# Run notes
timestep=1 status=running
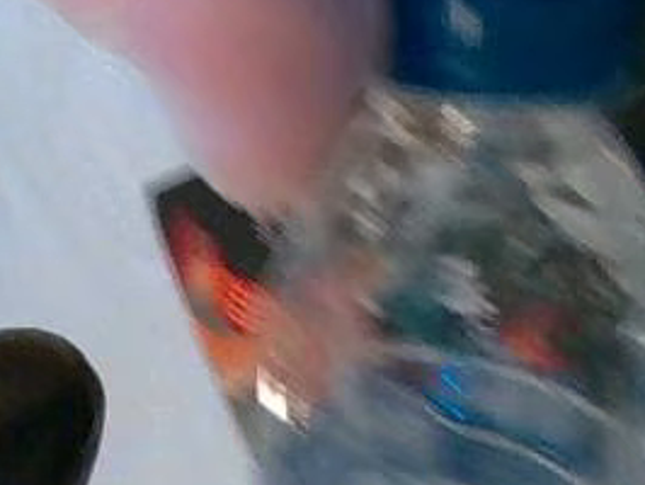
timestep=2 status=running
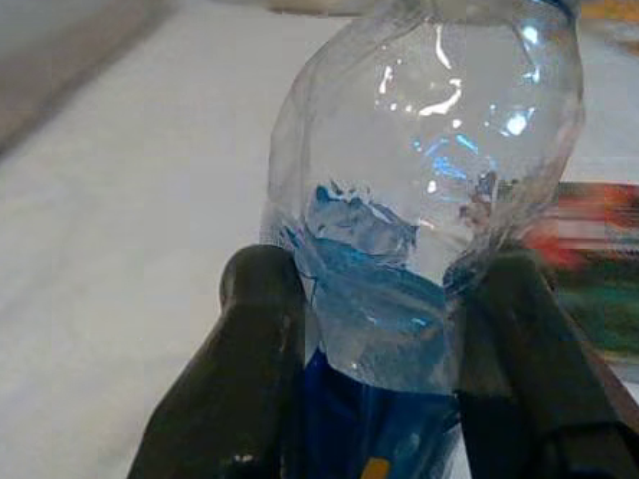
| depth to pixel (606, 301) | 0.35 m. |
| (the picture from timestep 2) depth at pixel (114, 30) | 0.84 m. |
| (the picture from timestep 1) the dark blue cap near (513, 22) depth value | 0.10 m. |
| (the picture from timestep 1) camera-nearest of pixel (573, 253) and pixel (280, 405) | Pixel (573, 253). |
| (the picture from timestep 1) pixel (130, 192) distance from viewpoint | 0.26 m. |
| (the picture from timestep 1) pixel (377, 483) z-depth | 0.12 m. |
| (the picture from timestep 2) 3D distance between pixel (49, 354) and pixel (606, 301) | 0.32 m. |
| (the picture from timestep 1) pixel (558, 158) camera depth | 0.11 m. |
